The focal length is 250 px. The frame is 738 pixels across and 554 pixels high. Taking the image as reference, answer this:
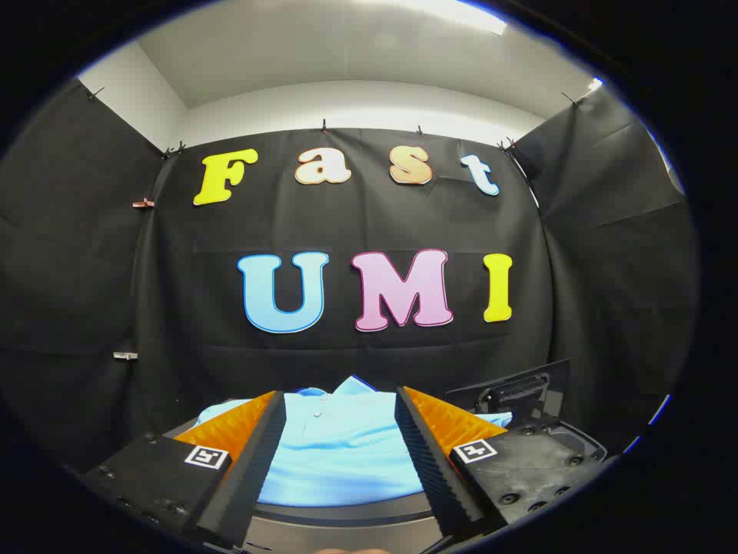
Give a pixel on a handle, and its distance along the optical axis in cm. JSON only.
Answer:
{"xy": [516, 388], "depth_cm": 39.5}

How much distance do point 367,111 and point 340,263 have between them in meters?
1.07

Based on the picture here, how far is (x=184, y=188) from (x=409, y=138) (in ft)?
3.80

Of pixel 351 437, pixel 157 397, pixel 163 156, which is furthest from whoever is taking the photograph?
pixel 163 156

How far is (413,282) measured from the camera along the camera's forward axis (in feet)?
2.93

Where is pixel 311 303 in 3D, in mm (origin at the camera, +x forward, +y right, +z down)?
(833, -196, 105)

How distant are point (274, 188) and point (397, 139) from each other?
0.68m

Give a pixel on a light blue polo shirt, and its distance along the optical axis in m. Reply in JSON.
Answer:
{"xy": [336, 450], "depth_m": 0.204}

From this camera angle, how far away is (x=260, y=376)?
0.75 m

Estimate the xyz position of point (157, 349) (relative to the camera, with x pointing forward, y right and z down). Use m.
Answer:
(0.691, -0.859, 0.348)

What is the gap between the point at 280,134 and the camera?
0.99m

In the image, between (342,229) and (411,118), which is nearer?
(342,229)

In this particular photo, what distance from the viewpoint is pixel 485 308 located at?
905mm

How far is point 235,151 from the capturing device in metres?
0.94

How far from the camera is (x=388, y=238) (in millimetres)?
922

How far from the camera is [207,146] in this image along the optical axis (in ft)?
3.07

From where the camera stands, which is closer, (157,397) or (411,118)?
(157,397)

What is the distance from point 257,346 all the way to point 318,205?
2.134 ft

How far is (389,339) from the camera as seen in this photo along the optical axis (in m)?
0.83
